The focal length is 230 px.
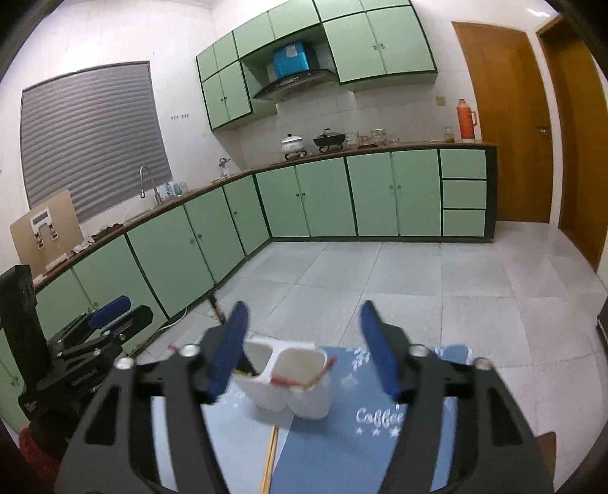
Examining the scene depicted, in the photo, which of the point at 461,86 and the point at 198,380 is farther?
the point at 461,86

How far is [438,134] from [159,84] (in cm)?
277.1

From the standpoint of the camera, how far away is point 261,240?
2.313 meters

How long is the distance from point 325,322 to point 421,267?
0.772m

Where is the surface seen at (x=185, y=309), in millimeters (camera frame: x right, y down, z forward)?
(-897, 458, 1544)

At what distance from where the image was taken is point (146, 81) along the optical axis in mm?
1423

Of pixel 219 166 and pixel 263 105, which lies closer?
pixel 263 105

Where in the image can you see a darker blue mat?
[342, 456]

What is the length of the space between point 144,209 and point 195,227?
2.117 ft

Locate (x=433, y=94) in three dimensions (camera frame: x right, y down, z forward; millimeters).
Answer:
(1157, -1386, 1519)

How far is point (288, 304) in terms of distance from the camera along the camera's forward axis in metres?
1.448

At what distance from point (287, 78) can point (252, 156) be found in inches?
48.78

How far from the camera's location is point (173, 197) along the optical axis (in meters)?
1.912

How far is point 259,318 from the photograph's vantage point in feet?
4.482

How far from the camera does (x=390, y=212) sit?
175.5 cm

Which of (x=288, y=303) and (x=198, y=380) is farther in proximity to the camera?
(x=288, y=303)

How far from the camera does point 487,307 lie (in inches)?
37.27

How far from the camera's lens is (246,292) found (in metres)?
1.668
